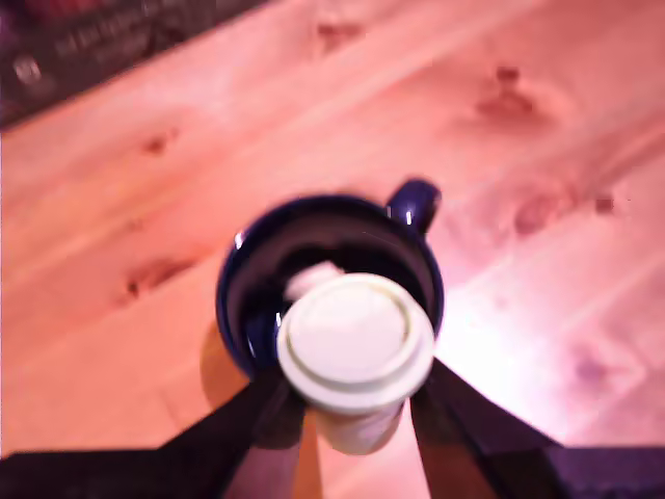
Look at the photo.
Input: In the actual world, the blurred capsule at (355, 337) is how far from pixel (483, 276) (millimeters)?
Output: Looks like 186 millimeters.
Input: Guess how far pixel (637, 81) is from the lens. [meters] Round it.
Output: Approximately 0.31 meters.
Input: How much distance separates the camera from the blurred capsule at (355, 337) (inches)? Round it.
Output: Roughly 4 inches.
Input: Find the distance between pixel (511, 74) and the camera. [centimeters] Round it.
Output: Pixel (511, 74) sits about 31 centimeters away.
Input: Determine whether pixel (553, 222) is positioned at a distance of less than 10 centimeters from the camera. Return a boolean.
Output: false
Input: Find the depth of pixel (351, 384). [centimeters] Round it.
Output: I'd say 9 centimeters.
